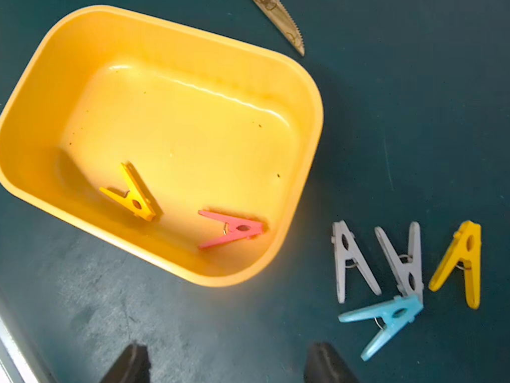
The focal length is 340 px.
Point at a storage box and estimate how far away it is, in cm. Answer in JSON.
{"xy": [32, 127], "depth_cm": 30.1}
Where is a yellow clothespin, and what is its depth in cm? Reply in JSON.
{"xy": [136, 197], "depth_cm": 29.7}
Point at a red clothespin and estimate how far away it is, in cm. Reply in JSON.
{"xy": [231, 228], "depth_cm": 28.1}
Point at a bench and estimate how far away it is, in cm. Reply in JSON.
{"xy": [508, 90], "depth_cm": 28.6}
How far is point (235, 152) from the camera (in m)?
0.306
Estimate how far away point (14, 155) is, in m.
0.282
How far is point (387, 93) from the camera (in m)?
0.302
